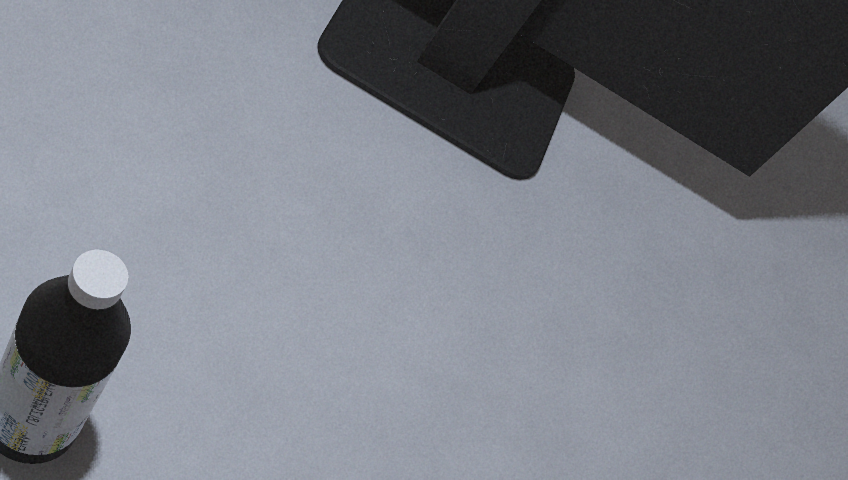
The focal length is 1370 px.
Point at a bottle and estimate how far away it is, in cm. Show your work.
Position in the image: (62, 357)
Edges: (13, 330), (107, 381)
Apparent span = √((107 - 13)² + (381 - 330)²) = 107 px
Real span ≈ 6.1 cm
Distance = focal length × real span / apparent span = 1370 × 6.1 / 107 = 78.1 cm
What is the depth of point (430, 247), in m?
1.104
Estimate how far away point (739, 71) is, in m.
1.120
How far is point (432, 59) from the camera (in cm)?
118.4
